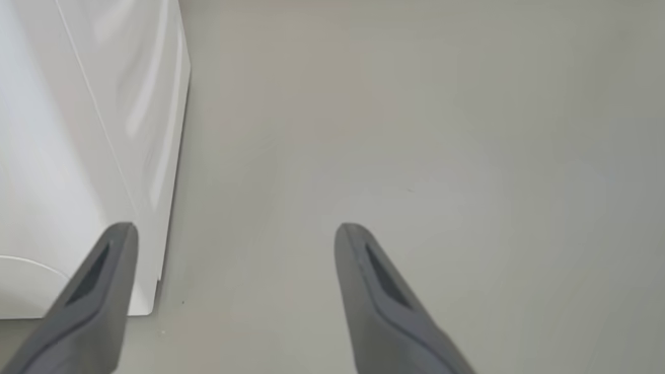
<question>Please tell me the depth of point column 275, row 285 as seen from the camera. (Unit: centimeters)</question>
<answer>47.5</answer>
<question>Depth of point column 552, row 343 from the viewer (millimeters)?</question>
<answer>455</answer>
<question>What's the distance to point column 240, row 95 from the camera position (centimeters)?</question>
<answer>66.4</answer>
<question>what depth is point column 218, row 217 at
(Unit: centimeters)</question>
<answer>52.6</answer>
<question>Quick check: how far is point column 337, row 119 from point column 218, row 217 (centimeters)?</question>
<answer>20.6</answer>
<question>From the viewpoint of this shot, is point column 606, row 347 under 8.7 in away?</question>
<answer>No.</answer>
